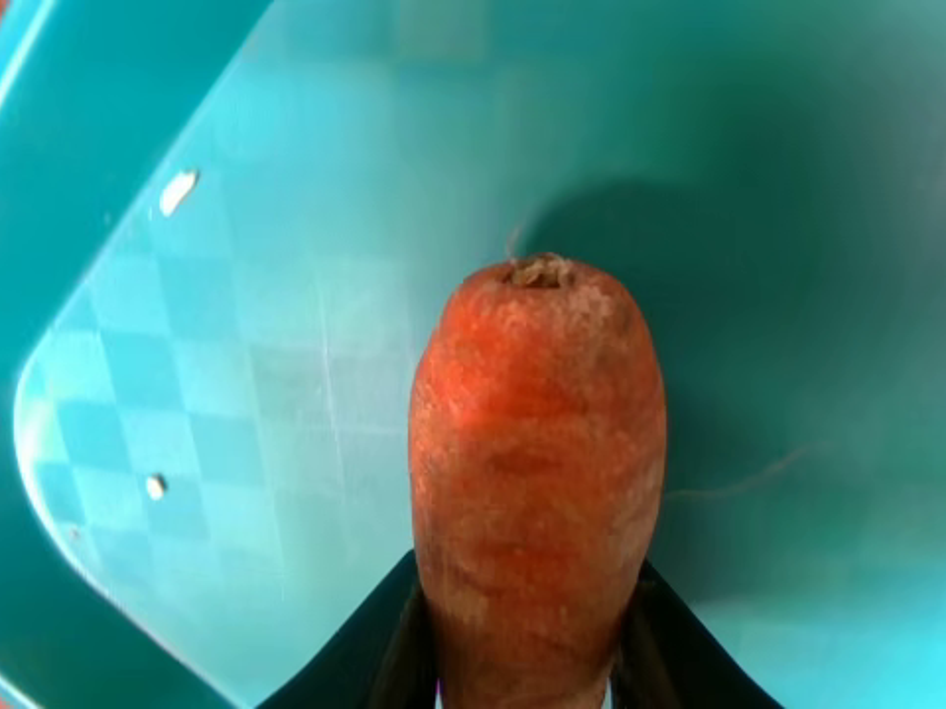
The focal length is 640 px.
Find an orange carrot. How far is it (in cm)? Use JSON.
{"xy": [537, 416], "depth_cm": 6.6}
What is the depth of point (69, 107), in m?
0.073
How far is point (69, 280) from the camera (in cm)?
9.3
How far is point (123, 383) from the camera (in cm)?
9.9
